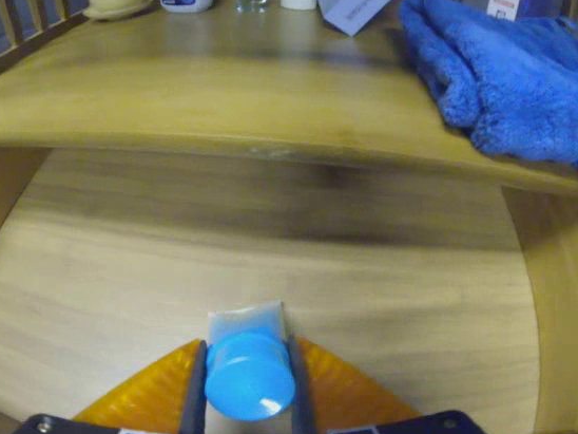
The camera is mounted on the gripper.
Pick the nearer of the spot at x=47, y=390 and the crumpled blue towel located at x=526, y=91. crumpled blue towel located at x=526, y=91
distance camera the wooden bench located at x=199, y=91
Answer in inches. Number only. 7.5
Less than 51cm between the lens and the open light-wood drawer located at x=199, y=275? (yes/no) yes
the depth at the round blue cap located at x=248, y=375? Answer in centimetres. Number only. 10.6
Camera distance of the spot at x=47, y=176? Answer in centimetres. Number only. 27.8
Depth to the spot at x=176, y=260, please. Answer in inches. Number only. 9.5
